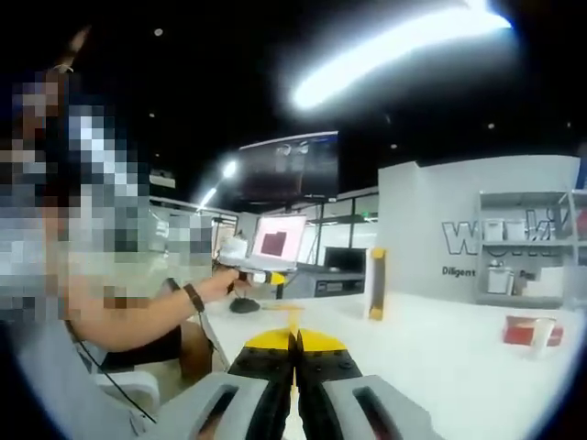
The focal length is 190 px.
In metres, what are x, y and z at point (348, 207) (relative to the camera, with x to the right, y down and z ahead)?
(1.254, -0.724, 4.407)

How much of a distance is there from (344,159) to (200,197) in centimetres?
400.9

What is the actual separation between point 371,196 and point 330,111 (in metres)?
2.34

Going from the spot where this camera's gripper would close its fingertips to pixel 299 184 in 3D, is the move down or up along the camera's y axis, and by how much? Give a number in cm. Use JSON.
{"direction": "up", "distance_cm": 29.7}

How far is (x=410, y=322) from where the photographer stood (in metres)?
0.53

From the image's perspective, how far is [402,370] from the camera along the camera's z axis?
249mm

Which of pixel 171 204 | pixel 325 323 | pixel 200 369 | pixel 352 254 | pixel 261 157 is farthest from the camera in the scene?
pixel 171 204

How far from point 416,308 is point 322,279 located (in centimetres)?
173.2

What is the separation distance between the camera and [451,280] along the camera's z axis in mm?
2013

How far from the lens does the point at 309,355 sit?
77 millimetres

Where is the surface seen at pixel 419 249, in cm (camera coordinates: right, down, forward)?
(184.2, 16.9, 246.2)

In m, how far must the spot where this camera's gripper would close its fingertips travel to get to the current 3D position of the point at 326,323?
0.45

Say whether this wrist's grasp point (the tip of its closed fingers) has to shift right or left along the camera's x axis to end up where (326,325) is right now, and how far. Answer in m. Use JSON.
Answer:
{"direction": "right", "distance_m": 0.076}

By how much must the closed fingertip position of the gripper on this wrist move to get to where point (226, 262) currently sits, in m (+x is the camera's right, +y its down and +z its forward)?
(-0.175, 0.002, 0.309)

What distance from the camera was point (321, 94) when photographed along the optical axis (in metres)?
1.52

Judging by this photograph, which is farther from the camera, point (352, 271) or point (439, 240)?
point (352, 271)

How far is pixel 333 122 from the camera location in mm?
2241

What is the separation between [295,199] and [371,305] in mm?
549

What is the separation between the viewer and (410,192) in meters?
2.63

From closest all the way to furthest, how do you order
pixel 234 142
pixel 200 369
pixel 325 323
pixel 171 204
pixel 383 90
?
pixel 325 323
pixel 200 369
pixel 383 90
pixel 234 142
pixel 171 204

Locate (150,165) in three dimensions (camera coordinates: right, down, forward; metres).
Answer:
(-3.383, -1.711, 3.366)

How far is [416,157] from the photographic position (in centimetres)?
251.4

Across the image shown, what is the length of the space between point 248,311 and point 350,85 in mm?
2254

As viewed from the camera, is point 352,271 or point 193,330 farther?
point 352,271

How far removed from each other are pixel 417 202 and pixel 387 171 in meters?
0.77

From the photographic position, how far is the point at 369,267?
0.61 metres

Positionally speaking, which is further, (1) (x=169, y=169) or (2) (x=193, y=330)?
(1) (x=169, y=169)
